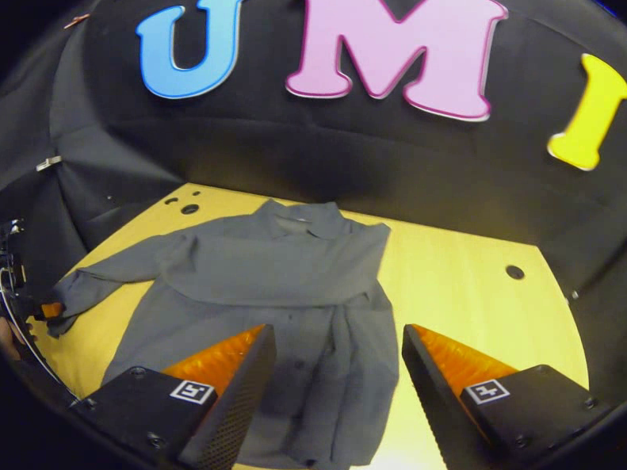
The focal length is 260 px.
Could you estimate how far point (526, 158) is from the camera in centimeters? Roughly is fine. 35
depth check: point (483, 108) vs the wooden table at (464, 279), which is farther wooden table at (464, 279)
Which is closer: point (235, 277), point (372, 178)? point (235, 277)
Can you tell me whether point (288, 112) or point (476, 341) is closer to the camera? point (476, 341)
